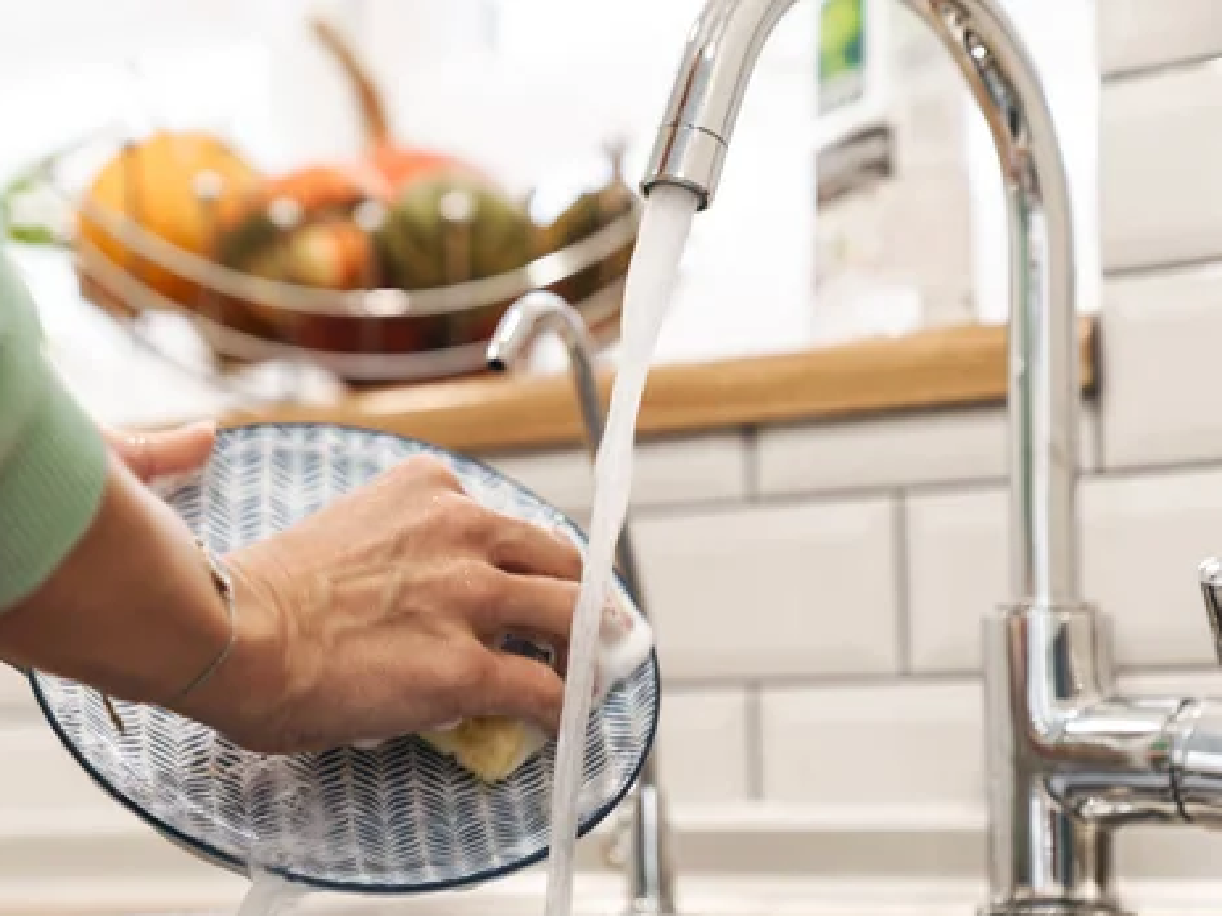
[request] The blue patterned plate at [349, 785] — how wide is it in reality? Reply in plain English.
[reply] To fit around the blue patterned plate at [349, 785], the fingers should spread 0.19 meters.
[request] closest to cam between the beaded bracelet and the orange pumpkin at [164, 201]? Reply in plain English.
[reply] Between the beaded bracelet and the orange pumpkin at [164, 201], the one closer to the camera is the beaded bracelet.
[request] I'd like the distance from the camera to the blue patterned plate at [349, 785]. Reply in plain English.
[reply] The range from the camera to the blue patterned plate at [349, 785] is 1.19 meters.
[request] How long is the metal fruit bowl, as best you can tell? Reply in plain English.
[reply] The maximum extent of the metal fruit bowl is roughly 0.28 meters.
